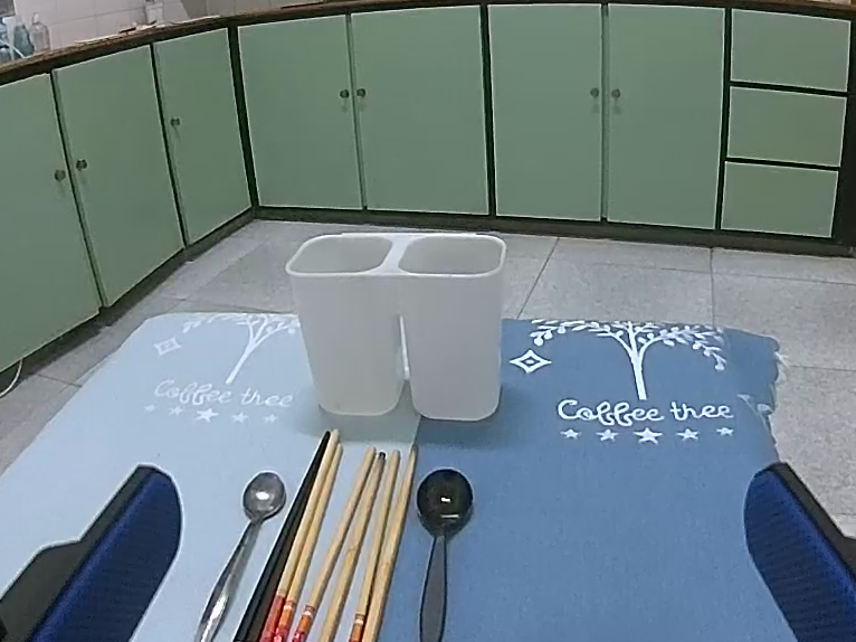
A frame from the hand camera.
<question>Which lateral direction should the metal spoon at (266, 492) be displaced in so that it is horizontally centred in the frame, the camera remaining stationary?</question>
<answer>right</answer>
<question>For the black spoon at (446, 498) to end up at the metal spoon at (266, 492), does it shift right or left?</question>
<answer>left</answer>
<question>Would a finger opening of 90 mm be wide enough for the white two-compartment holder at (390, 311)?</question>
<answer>No</answer>
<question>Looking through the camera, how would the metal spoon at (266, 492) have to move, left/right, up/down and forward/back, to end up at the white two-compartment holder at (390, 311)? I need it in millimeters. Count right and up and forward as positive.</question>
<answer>(81, 120, 46)</answer>
